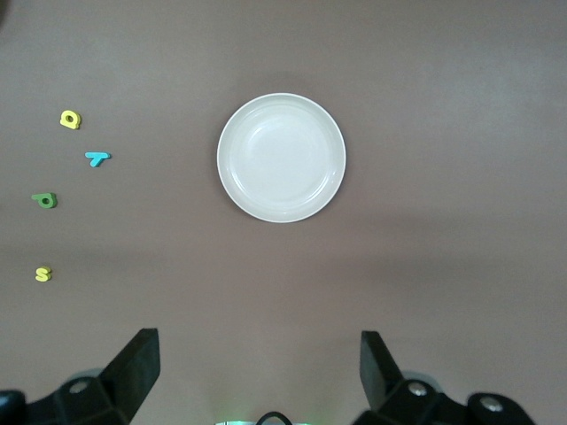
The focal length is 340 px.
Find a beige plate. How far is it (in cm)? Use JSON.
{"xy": [281, 156], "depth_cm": 54.6}
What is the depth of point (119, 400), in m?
0.116
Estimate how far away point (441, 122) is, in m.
0.543
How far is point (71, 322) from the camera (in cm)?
61.0
